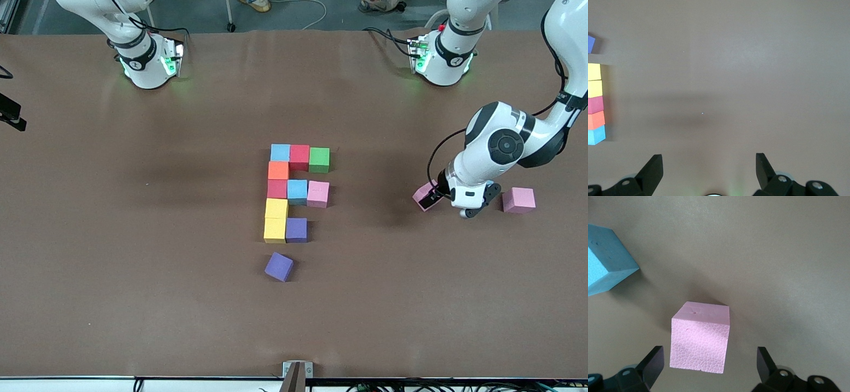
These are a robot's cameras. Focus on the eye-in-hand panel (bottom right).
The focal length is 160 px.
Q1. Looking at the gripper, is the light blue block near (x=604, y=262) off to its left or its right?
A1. left

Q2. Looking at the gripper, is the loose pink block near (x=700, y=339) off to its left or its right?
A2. left

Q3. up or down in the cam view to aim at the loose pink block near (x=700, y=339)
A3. up

